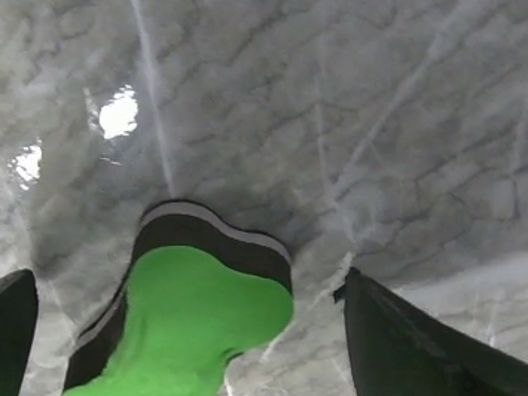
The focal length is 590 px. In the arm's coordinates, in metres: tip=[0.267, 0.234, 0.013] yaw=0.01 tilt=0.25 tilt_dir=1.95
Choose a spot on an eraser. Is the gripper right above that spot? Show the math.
Eraser: pixel (182, 338)
Spot straight below the gripper: (187, 288)
Gap right in the image: about 0.001 m
Gap up in the image: about -0.001 m
Image right, in the arm's axes = (cos(yaw), sin(yaw)) = (cos(0.01), sin(0.01)) = (1.000, 0.010)
Image up, in the arm's axes = (-sin(yaw), cos(yaw)) = (-0.010, 1.000)
Move = gap right * image right + gap up * image up = 0.001 * (1.000, 0.010) + (-0.001) * (-0.010, 1.000) = (0.001, -0.001) m
Goal = tip + move = (0.267, 0.234) + (0.001, -0.001) = (0.268, 0.233) m
Distance to move = sqrt(0.001^2 + (-0.001)^2) = 0.001 m
Lined up (within 0.02 m)? 0.001 < 0.02, so yes
